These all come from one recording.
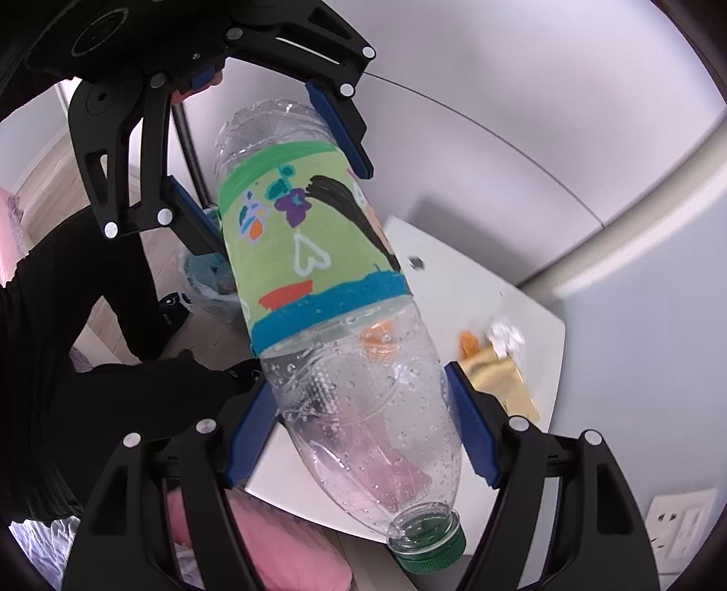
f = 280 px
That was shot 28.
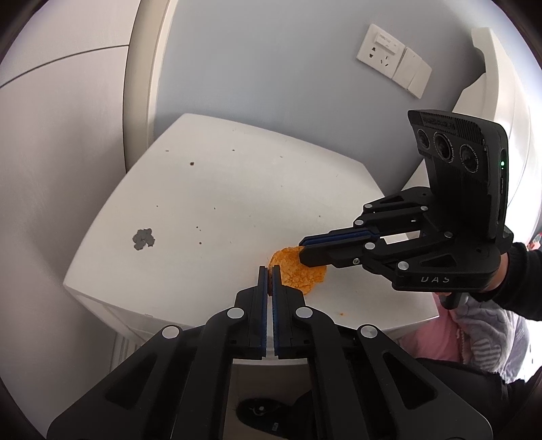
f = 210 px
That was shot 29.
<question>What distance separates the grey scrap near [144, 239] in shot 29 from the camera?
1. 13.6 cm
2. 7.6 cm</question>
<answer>1</answer>
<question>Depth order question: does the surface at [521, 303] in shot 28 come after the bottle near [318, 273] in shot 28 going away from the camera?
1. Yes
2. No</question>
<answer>1</answer>
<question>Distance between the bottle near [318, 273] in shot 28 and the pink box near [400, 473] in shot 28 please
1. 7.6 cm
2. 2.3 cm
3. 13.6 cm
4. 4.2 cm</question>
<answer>1</answer>
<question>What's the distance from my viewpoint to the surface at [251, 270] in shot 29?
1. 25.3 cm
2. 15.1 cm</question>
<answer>2</answer>
